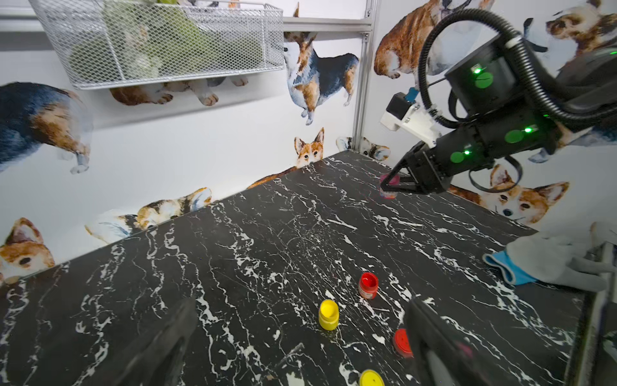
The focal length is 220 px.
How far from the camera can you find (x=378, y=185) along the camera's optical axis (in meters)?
0.694

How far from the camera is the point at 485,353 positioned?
0.326 m

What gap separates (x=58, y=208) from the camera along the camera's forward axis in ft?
1.521

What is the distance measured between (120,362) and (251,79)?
0.652m

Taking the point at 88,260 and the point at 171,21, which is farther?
the point at 88,260

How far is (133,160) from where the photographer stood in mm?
516

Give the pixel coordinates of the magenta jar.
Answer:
[389,194]

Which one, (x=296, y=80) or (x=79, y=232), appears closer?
(x=79, y=232)

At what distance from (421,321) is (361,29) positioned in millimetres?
867

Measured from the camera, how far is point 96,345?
0.337 meters

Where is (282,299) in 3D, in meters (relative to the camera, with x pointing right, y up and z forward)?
(-0.035, -0.192, 0.395)

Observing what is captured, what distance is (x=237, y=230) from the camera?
53.9 cm

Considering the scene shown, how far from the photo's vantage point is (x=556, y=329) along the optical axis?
0.351m

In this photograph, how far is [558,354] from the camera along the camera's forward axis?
0.324 metres

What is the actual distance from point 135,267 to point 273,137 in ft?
1.595

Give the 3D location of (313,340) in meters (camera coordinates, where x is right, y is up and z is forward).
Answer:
(0.018, -0.226, 0.342)

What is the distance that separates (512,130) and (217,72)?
18.94 inches

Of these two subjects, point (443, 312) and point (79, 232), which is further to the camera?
point (79, 232)

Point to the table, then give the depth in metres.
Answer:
[300, 217], 0.578 metres
